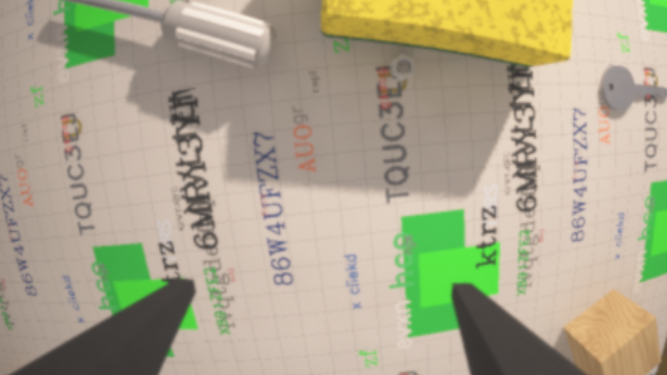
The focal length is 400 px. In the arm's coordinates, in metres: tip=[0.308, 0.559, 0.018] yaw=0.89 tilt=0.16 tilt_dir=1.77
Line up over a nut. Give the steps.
Nut: pixel (410, 64)
Spot straight below the gripper: (319, 232)
Gap right in the picture ~ 0.041 m
Gap up in the picture ~ 0.075 m
Picture right, in the arm's axes = (cos(yaw), sin(yaw)) = (cos(0.89), sin(0.89)) = (0.629, 0.777)
Picture up, in the arm's axes = (-sin(yaw), cos(yaw)) = (-0.777, 0.629)
Move = gap right * picture right + gap up * picture up = 0.041 * (0.629, 0.777) + 0.075 * (-0.777, 0.629) = (-0.032, 0.079) m
Goal = tip + move = (0.308, 0.559) + (-0.032, 0.079) = (0.276, 0.638) m
Length of the move = sqrt((-0.032)**2 + 0.079**2) = 0.085 m
Lined up already (within 0.02 m)? 0.085 >= 0.02, so no
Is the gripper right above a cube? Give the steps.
Cube: pixel (615, 343)
Spot straight below the gripper: (319, 232)
Gap right in the picture ~ 0.154 m
Gap up in the picture ~ -0.061 m
Picture right, in the arm's axes = (cos(yaw), sin(yaw)) = (cos(0.89), sin(0.89)) = (0.629, 0.777)
Picture up, in the arm's axes = (-sin(yaw), cos(yaw)) = (-0.777, 0.629)
Move = gap right * picture right + gap up * picture up = 0.154 * (0.629, 0.777) + (-0.061) * (-0.777, 0.629) = (0.144, 0.081) m
Goal = tip + move = (0.308, 0.559) + (0.144, 0.081) = (0.452, 0.640) m
Length of the move = sqrt(0.144**2 + 0.081**2) = 0.165 m
Lined up (within 0.02 m)? 0.165 >= 0.02, so no
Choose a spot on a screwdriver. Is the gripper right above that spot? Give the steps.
Screwdriver: pixel (197, 27)
Spot straight below the gripper: (319, 232)
Gap right in the picture ~ -0.048 m
Gap up in the picture ~ 0.091 m
Picture right, in the arm's axes = (cos(yaw), sin(yaw)) = (cos(0.89), sin(0.89)) = (0.629, 0.777)
Picture up, in the arm's axes = (-sin(yaw), cos(yaw)) = (-0.777, 0.629)
Move = gap right * picture right + gap up * picture up = -0.048 * (0.629, 0.777) + 0.091 * (-0.777, 0.629) = (-0.101, 0.020) m
Goal = tip + move = (0.308, 0.559) + (-0.101, 0.020) = (0.207, 0.579) m
Length of the move = sqrt((-0.101)**2 + 0.020**2) = 0.103 m
Lined up (within 0.02 m)? 0.103 >= 0.02, so no
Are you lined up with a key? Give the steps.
Key: pixel (624, 88)
Spot straight below the gripper: (319, 232)
Gap right in the picture ~ 0.165 m
Gap up in the picture ~ 0.073 m
Picture right, in the arm's axes = (cos(yaw), sin(yaw)) = (cos(0.89), sin(0.89)) = (0.629, 0.777)
Picture up, in the arm's axes = (-sin(yaw), cos(yaw)) = (-0.777, 0.629)
Move = gap right * picture right + gap up * picture up = 0.165 * (0.629, 0.777) + 0.073 * (-0.777, 0.629) = (0.047, 0.174) m
Goal = tip + move = (0.308, 0.559) + (0.047, 0.174) = (0.355, 0.733) m
Length of the move = sqrt(0.047**2 + 0.174**2) = 0.180 m
Lined up (within 0.02 m)? 0.180 >= 0.02, so no
